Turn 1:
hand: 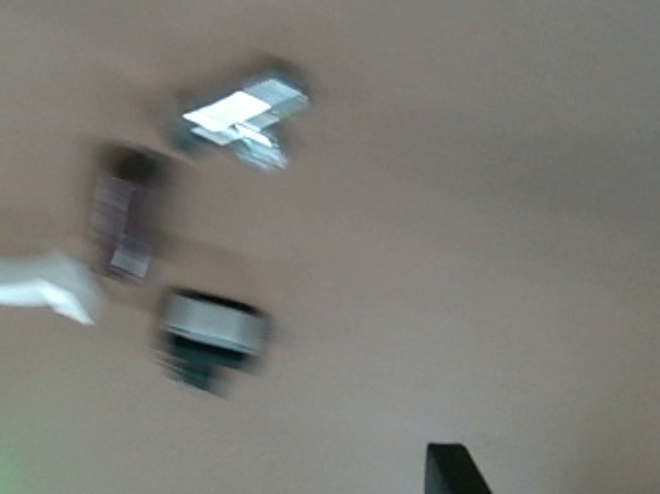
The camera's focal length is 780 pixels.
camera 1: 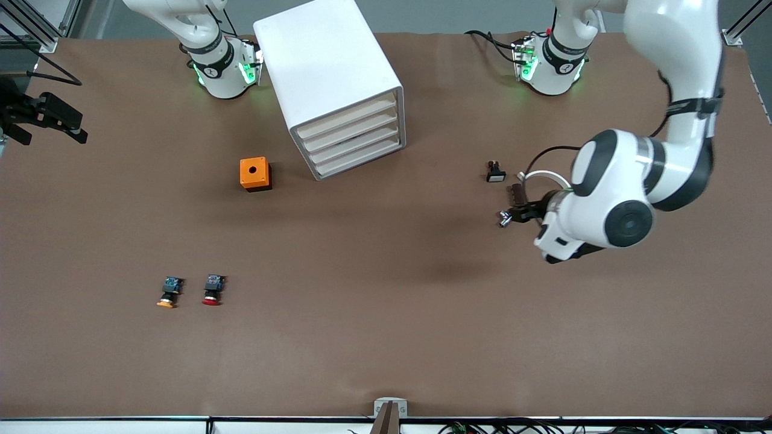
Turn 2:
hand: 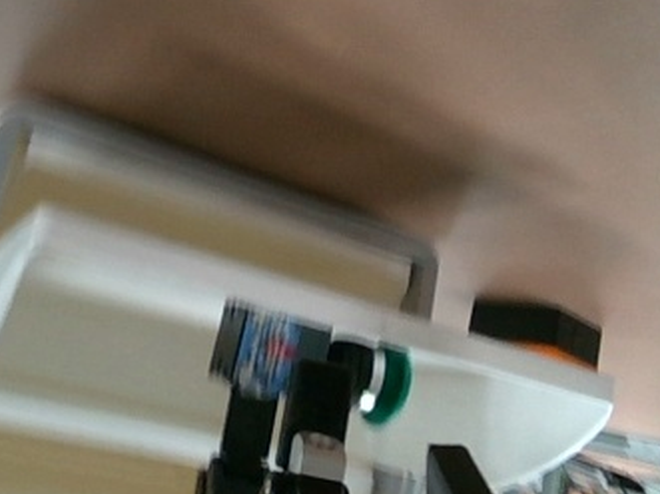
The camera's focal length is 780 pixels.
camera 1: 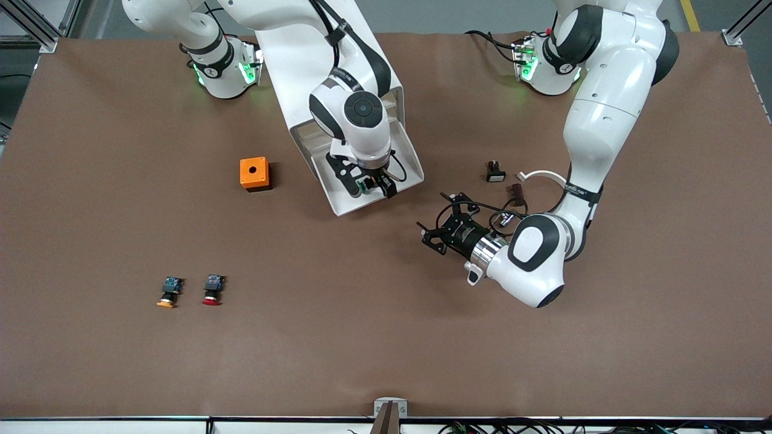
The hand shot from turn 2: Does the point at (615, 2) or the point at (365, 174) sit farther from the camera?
the point at (365, 174)
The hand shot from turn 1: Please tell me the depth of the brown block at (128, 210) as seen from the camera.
34.8 centimetres
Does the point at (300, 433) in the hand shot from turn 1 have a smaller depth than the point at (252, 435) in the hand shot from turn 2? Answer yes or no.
no
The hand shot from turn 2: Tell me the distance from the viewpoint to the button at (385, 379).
37.0 centimetres
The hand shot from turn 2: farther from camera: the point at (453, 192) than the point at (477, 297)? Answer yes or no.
no
